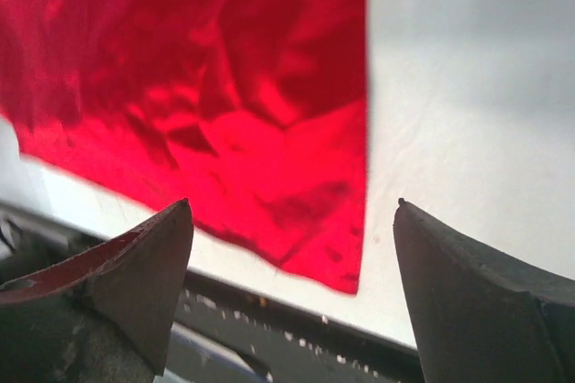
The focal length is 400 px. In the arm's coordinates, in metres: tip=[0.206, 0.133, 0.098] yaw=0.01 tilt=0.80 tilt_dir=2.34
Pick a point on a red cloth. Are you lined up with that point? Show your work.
Red cloth: at (165, 57)
Spot straight below the gripper: (385, 150)
Gap right in the image ~ -0.177 m
Gap up in the image ~ 0.041 m
Image right, in the arm's axes = (cos(yaw), sin(yaw)) = (cos(0.01), sin(0.01)) = (1.000, 0.010)
Image up, in the arm's axes = (-sin(yaw), cos(yaw)) = (-0.010, 1.000)
Move = gap right * image right + gap up * image up = -0.177 * (1.000, 0.010) + 0.041 * (-0.010, 1.000) = (-0.177, 0.039) m
Goal = tip + move = (0.206, 0.133) + (-0.177, 0.039) = (0.029, 0.172) m
Distance to move = sqrt((-0.177)**2 + 0.039**2) = 0.181 m
Lined up (within 0.02 m)? 0.181 >= 0.02, so no
